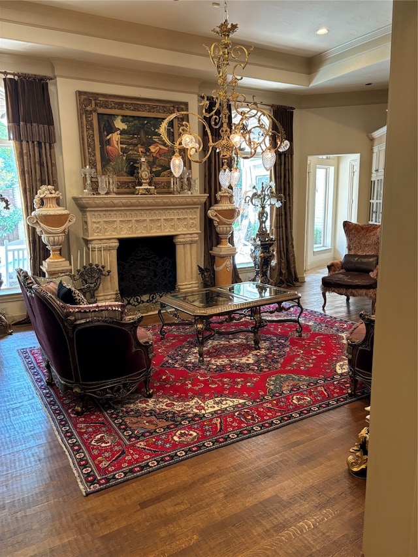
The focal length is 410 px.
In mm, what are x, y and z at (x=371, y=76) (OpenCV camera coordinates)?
(2432, -3021, 6113)

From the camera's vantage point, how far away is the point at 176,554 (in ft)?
6.06

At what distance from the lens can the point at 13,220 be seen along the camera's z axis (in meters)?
5.41

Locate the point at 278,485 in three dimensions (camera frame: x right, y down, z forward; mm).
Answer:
(389, 1158, 2291)

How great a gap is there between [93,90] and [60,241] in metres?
2.04

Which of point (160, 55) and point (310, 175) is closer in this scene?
point (160, 55)

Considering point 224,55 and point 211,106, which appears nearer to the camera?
point 224,55

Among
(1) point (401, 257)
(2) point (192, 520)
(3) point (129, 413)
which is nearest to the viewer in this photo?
(1) point (401, 257)

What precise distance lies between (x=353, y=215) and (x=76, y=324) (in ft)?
21.9

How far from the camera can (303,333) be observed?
188 inches

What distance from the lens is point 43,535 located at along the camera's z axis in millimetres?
1974

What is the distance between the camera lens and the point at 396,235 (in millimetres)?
1403

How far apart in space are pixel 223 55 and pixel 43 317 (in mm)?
2747

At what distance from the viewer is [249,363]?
3.96m

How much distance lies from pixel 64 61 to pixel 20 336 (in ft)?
11.2

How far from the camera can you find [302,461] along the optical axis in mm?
2498

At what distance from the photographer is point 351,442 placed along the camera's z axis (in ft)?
8.77

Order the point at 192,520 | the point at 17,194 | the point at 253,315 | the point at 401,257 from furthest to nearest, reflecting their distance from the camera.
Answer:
the point at 17,194 > the point at 253,315 > the point at 192,520 > the point at 401,257

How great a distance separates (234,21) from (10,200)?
362cm

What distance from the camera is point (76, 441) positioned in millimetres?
2750

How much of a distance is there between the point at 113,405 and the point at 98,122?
3.83 metres

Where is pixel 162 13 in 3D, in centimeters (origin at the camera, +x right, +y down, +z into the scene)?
(-53, -303, 468)
